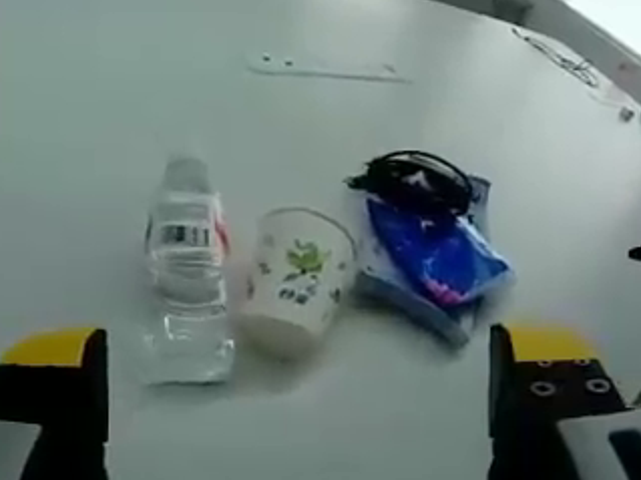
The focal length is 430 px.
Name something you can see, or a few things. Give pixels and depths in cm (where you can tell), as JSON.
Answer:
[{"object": "thin white strip", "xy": [328, 69], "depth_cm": 58.1}, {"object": "large white table", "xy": [47, 71], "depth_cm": 37.3}, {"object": "paper cup", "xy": [298, 278], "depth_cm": 25.0}, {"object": "black coiled cable", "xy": [416, 177]}, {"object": "clear water bottle", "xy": [187, 292]}]

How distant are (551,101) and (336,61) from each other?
1.988ft

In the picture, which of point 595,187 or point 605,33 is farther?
point 605,33

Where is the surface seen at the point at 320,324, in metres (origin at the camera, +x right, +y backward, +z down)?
(0.000, -0.249, 0.050)

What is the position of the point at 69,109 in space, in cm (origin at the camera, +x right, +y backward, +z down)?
(-24.8, -35.0, -11.8)

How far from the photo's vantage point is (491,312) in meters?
0.36

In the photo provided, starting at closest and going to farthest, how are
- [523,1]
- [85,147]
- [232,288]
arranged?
[232,288] < [85,147] < [523,1]

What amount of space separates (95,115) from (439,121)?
45.4 cm

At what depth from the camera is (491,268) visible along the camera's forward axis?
33.4cm

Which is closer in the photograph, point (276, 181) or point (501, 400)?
point (501, 400)

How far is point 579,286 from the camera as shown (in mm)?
423

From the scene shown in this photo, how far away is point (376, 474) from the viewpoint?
0.771 feet

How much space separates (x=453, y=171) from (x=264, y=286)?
268mm

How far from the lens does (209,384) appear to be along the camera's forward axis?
24.4 centimetres

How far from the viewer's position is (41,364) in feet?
0.28

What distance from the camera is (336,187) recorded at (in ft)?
1.33

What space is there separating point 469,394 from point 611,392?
0.779 ft

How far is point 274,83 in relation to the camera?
504mm
